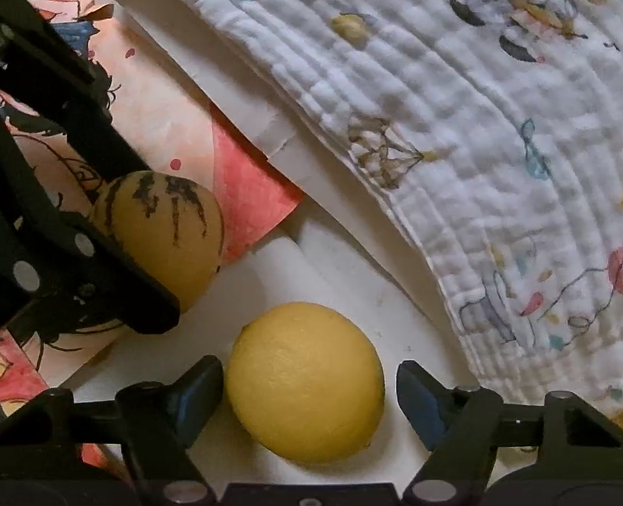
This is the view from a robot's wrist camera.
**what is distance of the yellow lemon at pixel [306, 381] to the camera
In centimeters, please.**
It's about 13.2cm away.

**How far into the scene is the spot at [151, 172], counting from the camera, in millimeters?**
That's 146mm.

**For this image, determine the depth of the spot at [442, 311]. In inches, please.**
That's 7.8in.

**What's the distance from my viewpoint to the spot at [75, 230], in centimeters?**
9.3cm.

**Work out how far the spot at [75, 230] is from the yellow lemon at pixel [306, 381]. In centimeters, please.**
Roughly 8.3cm in a straight line.

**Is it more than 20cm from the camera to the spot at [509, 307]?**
nope

